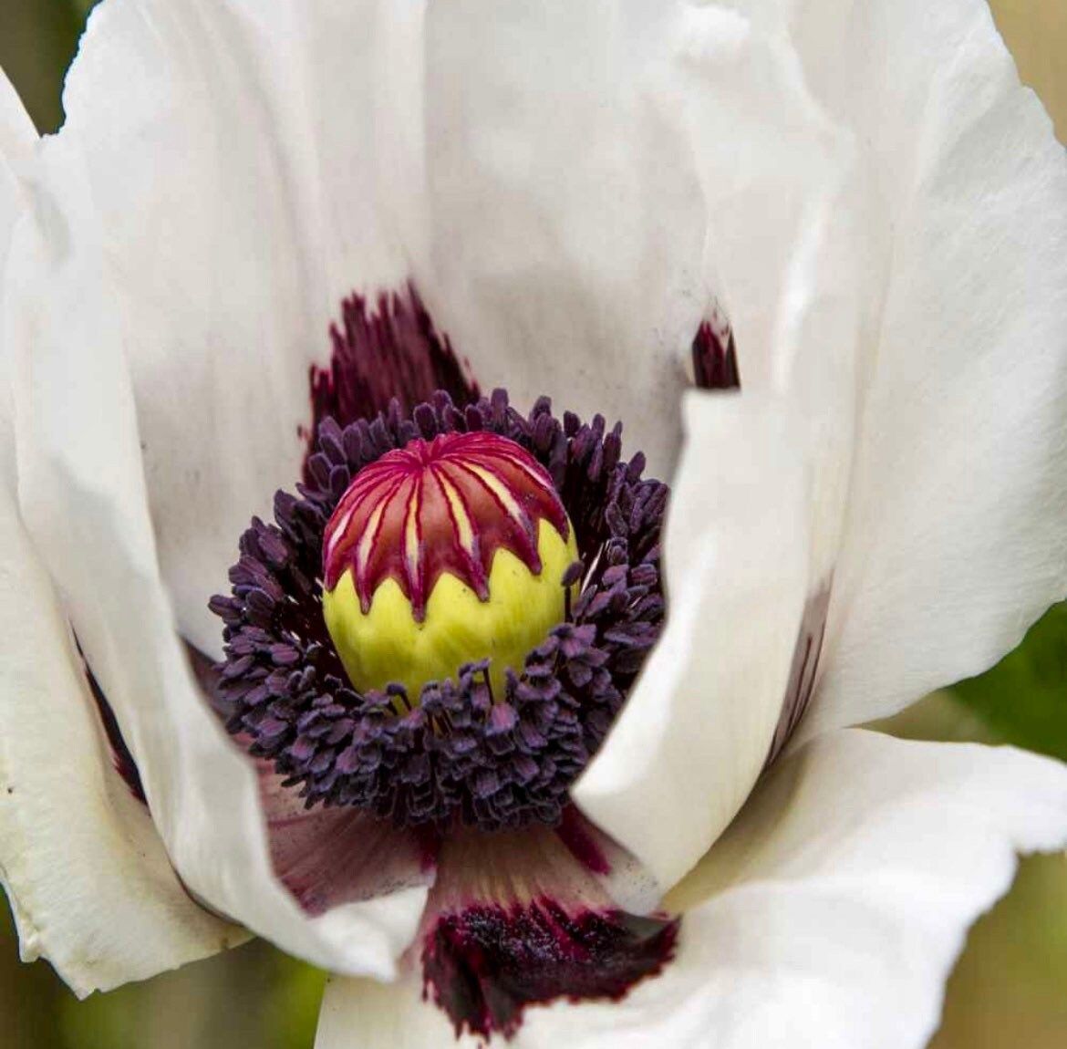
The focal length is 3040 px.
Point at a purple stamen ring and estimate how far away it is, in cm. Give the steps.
Pixel: (463, 708)
Endpoints: (258, 755), (655, 481)
Apparent size = sqrt((655 - 258)**2 + (755 - 481)**2) = 482 px
Real size ~ 4.4 cm
Distance = focal length * real size / apparent size = 3040 * 4.4 / 482 = 27.8 cm
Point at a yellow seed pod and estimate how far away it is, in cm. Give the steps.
Pixel: (446, 563)
Endpoints: (346, 669), (538, 464)
Apparent size = sqrt((538 - 346)**2 + (669 - 464)**2) = 281 px
Real size ~ 2.5 cm
Distance = focal length * real size / apparent size = 3040 * 2.5 / 281 = 27.0 cm
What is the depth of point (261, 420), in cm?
29.9
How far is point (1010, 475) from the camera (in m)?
0.24
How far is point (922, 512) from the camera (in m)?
0.24
